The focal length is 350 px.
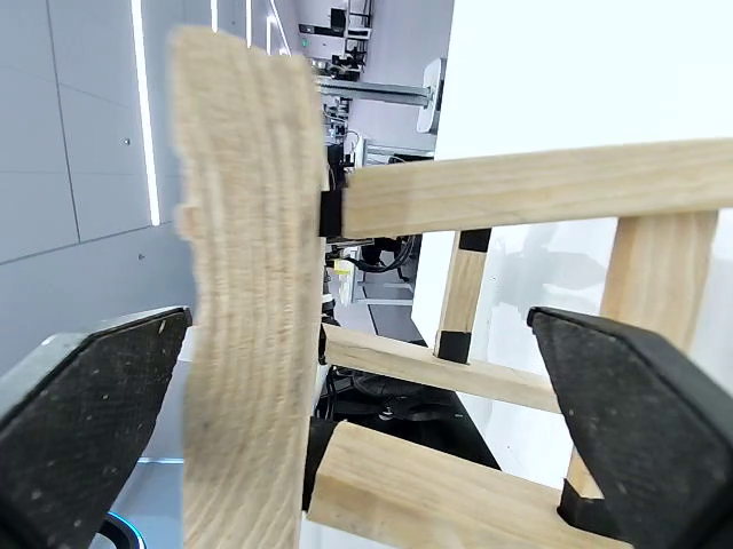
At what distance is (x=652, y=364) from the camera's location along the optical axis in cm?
6.7

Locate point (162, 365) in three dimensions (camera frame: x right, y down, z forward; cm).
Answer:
(-5.4, 1.8, 9.4)

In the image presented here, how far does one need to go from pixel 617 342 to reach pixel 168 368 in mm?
109

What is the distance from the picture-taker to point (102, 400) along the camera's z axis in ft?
0.241

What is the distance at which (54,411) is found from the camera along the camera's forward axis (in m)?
0.065

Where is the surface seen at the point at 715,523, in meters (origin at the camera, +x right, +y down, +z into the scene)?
(0.068, 0.043, 0.064)

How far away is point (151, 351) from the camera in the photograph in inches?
3.49

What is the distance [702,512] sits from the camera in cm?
6.8

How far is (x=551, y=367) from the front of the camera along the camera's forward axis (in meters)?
0.092

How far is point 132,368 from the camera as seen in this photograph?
8.2 cm

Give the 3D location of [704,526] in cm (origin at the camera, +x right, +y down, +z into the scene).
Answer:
(6.9, 4.6, 6.7)

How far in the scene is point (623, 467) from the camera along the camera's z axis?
0.074 meters

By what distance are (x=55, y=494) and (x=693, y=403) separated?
12.3 centimetres

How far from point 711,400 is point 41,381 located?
0.397ft

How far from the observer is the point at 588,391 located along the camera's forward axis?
7.9cm

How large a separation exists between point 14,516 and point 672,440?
4.84 inches
